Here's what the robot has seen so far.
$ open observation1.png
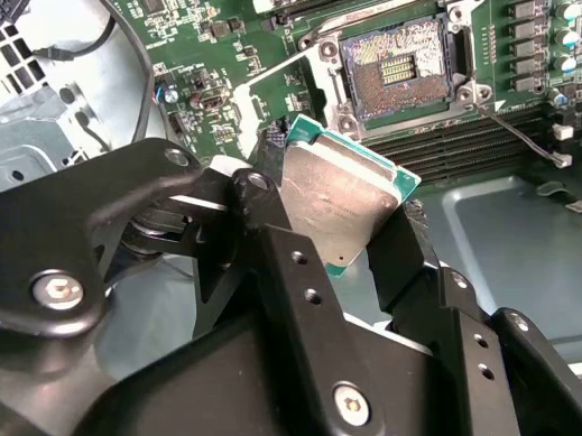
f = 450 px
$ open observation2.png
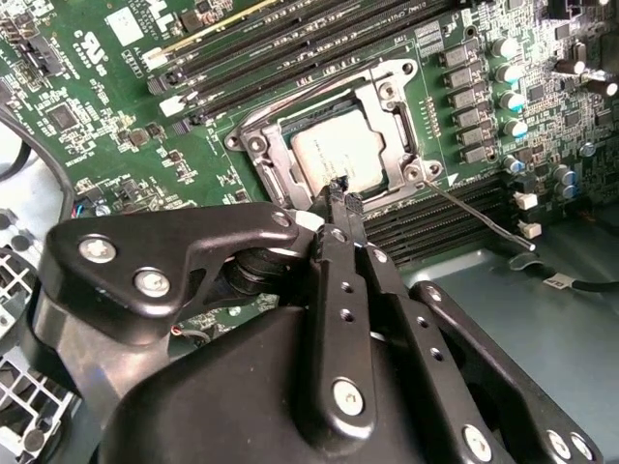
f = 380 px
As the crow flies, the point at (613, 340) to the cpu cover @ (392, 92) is 14.9 cm.
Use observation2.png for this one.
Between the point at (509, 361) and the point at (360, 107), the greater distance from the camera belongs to the point at (360, 107).
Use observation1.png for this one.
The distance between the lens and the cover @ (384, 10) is 23.3 cm.
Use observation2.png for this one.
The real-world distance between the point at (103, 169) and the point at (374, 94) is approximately 14.8 cm.
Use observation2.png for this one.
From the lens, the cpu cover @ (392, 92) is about 18.4 cm away.
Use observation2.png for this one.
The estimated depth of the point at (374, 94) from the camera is 18.3 cm.
